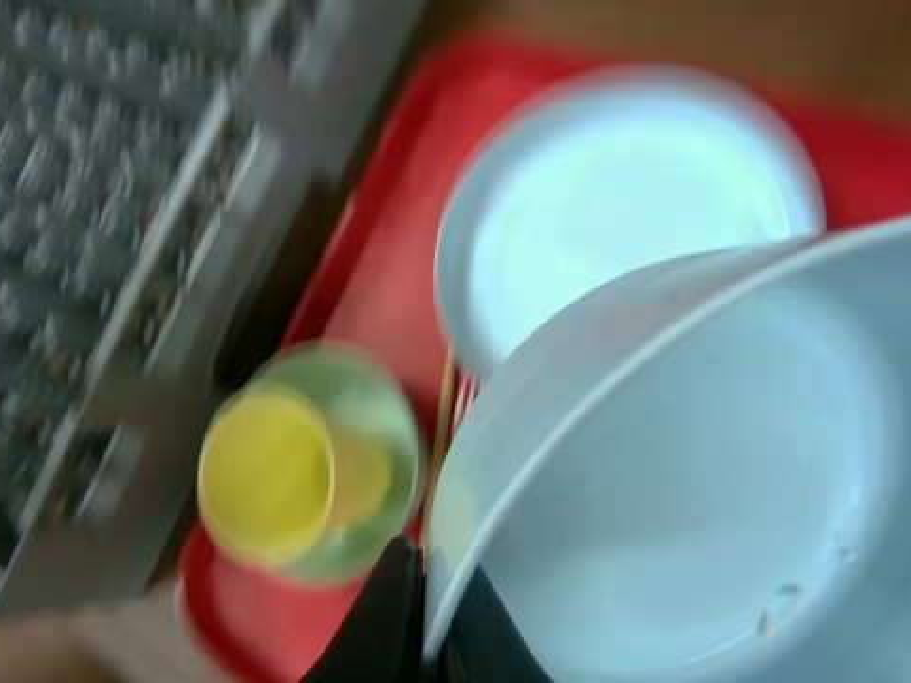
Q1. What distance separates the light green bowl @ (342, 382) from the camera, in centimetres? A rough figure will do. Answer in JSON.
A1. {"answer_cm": 33}

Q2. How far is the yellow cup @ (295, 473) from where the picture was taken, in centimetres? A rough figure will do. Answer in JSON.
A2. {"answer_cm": 29}

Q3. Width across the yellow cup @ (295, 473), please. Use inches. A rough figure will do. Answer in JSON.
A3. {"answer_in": 3}

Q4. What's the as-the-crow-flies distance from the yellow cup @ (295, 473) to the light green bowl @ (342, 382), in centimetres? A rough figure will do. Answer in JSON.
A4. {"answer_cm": 6}

